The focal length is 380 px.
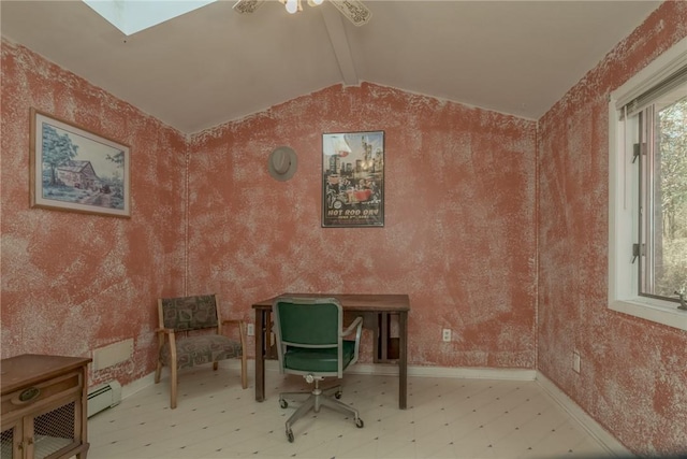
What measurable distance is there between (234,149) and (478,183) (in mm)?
2483

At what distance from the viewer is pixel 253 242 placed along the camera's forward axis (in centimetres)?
388

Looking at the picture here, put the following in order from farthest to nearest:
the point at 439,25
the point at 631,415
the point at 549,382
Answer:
the point at 549,382, the point at 439,25, the point at 631,415

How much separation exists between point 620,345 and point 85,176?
366 centimetres

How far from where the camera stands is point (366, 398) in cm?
310

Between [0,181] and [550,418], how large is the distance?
12.6ft

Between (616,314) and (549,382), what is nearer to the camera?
(616,314)

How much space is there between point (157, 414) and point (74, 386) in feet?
3.15

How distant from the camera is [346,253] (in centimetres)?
375

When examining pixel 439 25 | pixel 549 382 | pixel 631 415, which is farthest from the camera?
pixel 549 382

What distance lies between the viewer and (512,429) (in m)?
2.56

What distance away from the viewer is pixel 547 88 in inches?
118

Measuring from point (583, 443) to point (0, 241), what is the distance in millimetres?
3683

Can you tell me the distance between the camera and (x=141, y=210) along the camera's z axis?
334 centimetres

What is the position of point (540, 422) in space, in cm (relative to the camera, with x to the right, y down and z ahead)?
(139, 136, 266)

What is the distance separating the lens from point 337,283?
12.3 feet

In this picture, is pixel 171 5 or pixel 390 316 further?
pixel 390 316

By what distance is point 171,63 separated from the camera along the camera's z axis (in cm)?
278

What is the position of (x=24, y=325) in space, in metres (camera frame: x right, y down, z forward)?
(-1.91, 0.57, 2.26)

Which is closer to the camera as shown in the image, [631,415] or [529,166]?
[631,415]

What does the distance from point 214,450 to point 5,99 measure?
2.39 meters

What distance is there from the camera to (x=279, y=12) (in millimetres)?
2490

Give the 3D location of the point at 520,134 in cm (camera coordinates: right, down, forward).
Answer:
(168, -90, 359)
